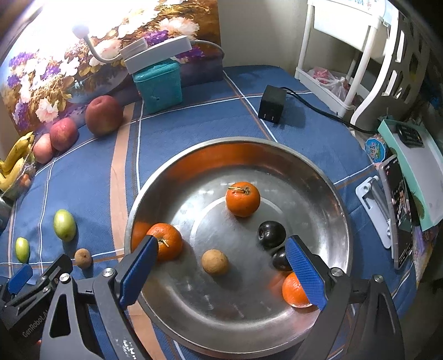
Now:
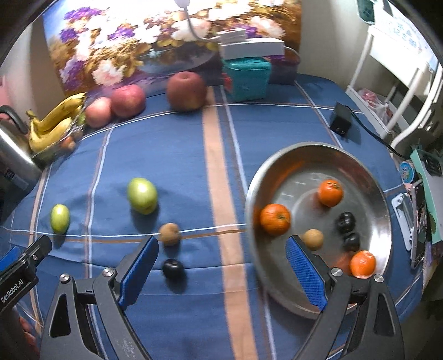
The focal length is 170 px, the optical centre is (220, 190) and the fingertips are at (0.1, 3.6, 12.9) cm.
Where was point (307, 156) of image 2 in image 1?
[211, 158]
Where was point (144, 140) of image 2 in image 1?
[71, 172]
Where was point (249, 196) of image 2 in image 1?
[129, 220]
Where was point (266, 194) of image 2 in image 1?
[157, 213]
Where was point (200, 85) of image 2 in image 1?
[110, 107]
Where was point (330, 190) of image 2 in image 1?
[234, 197]
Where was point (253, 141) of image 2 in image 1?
[158, 153]
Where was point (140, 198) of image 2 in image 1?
[58, 229]
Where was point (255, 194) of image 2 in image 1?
[134, 216]
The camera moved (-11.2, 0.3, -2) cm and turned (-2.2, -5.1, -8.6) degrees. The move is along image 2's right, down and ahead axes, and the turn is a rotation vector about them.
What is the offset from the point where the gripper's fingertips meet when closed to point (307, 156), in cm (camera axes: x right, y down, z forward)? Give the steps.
Match in image 1: (211, 158)
Lens distortion: too large to triangulate
Estimated depth ≈ 21.8 cm
Right of the camera ≈ 12.4 cm
Down from the camera ≈ -4.9 cm
From the fingertips = (right, down, depth) - fingertips = (12.4, -4.9, 21.8) - (0.1, 3.6, 12.9) = (12.3, -8.5, 8.9) cm
Between the fingers? no
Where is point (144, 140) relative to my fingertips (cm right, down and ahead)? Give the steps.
Match in image 1: (71, 172)
Lens distortion: too large to triangulate
Estimated depth ≈ 26.1 cm
Right of the camera ≈ -13.1 cm
Down from the camera ≈ -8.5 cm
From the fingertips = (right, down, depth) - fingertips = (-13.1, -8.5, 26.1) - (0.1, 3.6, 12.9) = (-13.2, -12.1, 13.2) cm
Between the fingers? no
